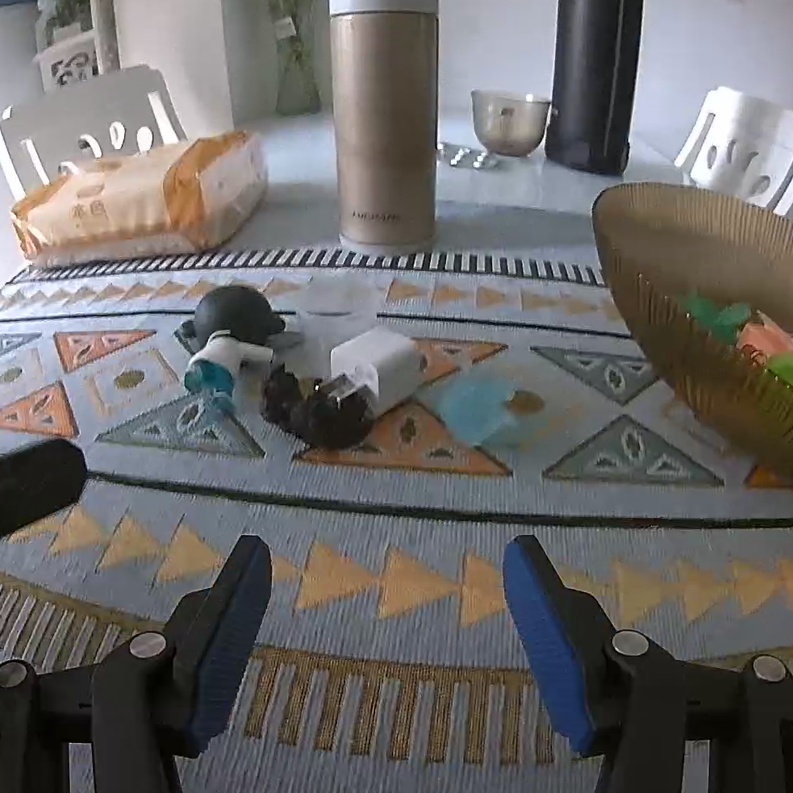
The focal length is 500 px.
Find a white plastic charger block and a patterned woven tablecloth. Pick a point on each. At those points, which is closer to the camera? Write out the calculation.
White plastic charger block: at (374, 368), depth ≈ 19.5 cm
Patterned woven tablecloth: at (419, 573), depth ≈ 16.1 cm
Comparison: 16.1 < 19.5
Closer: patterned woven tablecloth
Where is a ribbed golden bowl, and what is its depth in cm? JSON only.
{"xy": [685, 323], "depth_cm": 14.6}
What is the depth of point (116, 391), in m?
0.23
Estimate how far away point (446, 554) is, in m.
0.17
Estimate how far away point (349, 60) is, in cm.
24.7
